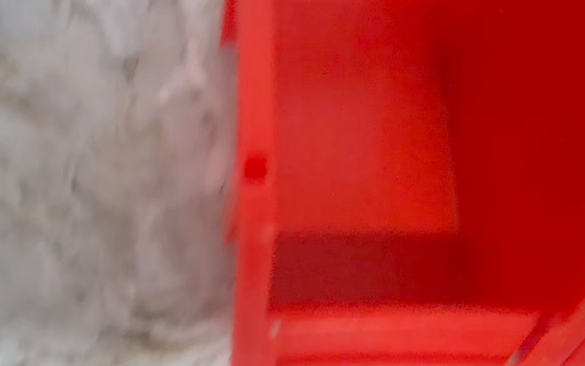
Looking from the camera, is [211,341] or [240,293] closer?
[240,293]

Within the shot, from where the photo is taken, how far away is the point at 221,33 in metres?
0.212

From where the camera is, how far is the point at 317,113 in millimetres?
212

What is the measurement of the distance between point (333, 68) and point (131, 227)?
120 mm

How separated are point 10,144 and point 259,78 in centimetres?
12.8

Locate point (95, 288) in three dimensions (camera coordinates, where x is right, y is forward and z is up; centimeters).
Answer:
(-8.4, 16.5, -4.2)

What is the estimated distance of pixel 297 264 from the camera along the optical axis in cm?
18.7

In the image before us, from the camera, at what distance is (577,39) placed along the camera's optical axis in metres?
0.163

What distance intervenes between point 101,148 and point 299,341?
0.119 metres

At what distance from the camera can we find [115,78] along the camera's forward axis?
19.5 centimetres

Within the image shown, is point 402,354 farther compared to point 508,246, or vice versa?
point 508,246

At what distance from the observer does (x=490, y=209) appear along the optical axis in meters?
0.193

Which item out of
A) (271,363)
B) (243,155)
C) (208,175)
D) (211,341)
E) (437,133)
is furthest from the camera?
(437,133)

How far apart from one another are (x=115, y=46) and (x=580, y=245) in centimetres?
19.8

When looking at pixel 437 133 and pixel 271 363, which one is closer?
pixel 271 363

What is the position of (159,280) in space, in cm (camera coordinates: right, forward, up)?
(-5.8, 17.3, -3.9)

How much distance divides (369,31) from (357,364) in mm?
152

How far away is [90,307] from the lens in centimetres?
16.2

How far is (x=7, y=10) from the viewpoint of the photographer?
0.633 feet

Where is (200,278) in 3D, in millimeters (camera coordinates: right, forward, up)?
(-41, 177, -39)

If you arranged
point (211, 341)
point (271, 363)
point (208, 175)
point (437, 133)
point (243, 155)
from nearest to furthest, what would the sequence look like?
point (243, 155) < point (271, 363) < point (211, 341) < point (208, 175) < point (437, 133)

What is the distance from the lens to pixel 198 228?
18.4 cm

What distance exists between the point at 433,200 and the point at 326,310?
0.300ft
